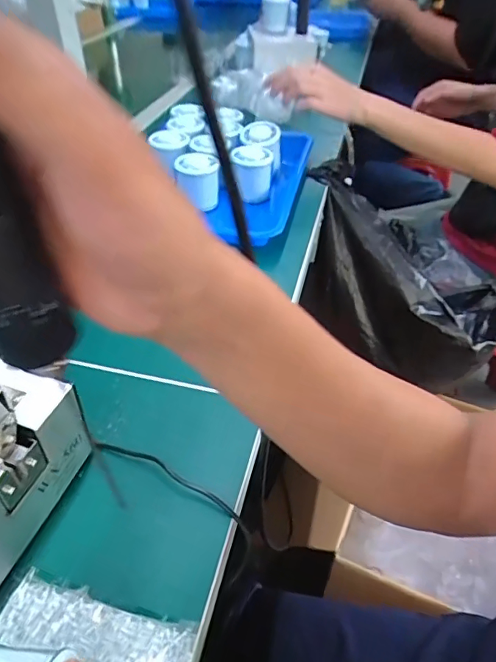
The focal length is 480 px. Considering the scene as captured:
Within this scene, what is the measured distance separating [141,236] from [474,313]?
80.9 cm

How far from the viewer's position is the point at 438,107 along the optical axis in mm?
1004

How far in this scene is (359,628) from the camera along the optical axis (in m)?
0.47

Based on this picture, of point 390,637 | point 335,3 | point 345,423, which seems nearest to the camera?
point 345,423

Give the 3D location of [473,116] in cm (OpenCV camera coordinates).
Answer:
(48.9, -46.5, 104.5)

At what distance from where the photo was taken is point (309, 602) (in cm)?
53.0

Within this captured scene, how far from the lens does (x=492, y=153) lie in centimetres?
67.1

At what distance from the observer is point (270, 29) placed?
3.286 ft

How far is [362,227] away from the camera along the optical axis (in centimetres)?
71.2

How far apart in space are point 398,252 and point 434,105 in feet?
1.55

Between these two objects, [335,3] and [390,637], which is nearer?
[390,637]

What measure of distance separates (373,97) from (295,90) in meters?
0.11

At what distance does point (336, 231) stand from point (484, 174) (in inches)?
9.03

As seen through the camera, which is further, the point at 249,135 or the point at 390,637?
the point at 249,135

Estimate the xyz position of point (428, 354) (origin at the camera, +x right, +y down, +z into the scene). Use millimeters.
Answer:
(281, 37, 753)

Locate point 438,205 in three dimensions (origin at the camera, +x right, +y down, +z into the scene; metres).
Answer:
(0.456, -0.301, 1.155)

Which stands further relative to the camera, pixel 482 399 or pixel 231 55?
pixel 482 399

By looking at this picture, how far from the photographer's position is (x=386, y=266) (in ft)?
2.29

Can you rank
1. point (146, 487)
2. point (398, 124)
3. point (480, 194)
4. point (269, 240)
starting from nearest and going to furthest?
1. point (146, 487)
2. point (269, 240)
3. point (398, 124)
4. point (480, 194)

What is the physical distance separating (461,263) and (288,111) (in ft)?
1.40

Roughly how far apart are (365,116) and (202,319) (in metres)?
0.61

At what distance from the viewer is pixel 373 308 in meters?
0.74

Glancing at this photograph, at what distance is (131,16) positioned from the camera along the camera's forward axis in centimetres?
181.6
